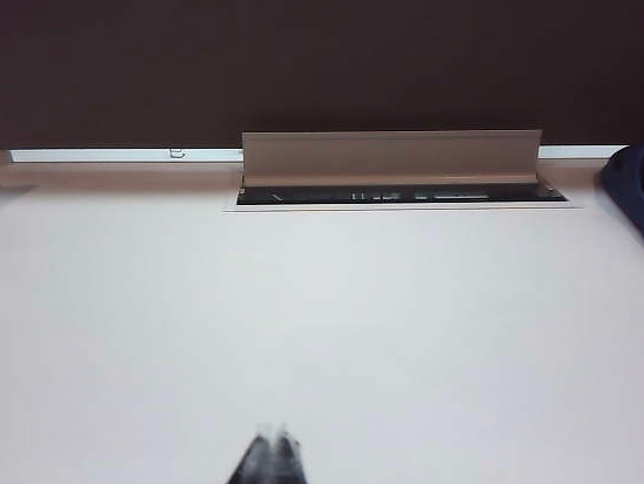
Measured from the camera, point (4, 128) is 662 mm away.
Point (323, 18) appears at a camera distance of 604 mm.
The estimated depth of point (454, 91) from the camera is 659 mm.
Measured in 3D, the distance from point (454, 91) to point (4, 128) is 560 mm.
